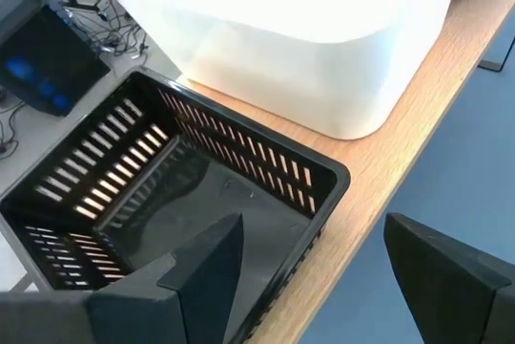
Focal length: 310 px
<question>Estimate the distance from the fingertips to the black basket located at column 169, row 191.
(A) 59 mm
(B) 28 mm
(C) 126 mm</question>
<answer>C</answer>
